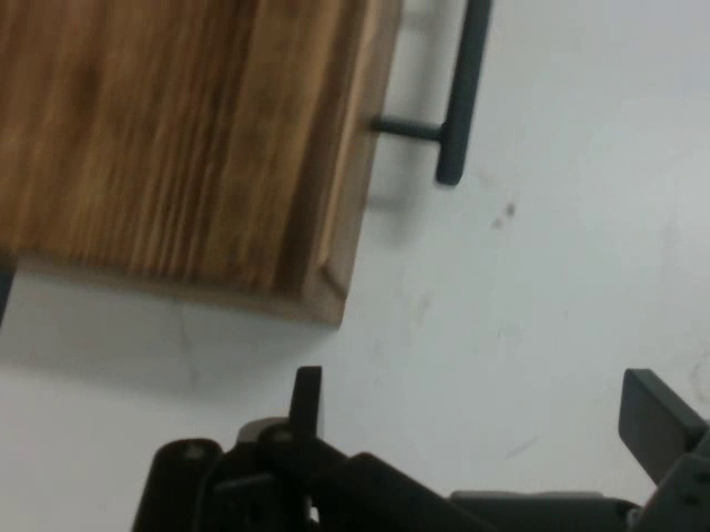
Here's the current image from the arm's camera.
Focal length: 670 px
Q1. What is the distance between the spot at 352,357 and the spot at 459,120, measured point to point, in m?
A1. 0.163

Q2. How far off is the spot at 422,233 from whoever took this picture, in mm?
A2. 442

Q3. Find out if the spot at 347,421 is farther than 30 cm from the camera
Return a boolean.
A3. true

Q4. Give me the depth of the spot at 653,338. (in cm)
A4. 41.5

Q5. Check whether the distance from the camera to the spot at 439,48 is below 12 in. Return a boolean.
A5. false

